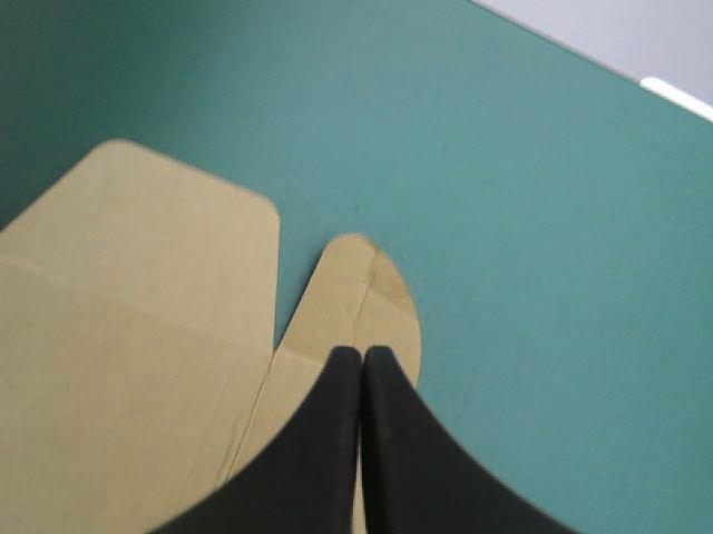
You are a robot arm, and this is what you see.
Query: Depth estimate for the box at <124, 368>, please. Measure in inches.
Result: 13.2
Query: What is the direct line distance between the box at <124, 368> and the surface at <691, 446>? Measure in inches.
Result: 16.0
Query: Give the depth of the surface at <404, 477> relative to the camera. Measure in inches.
Result: 2.8
Query: In this image, is the surface at <152, 76> over 9.2 in away from the camera? True or false?
Result: True.
Query: How much distance separates the camera from the surface at <691, 446>? Measure in inches.
Result: 16.4
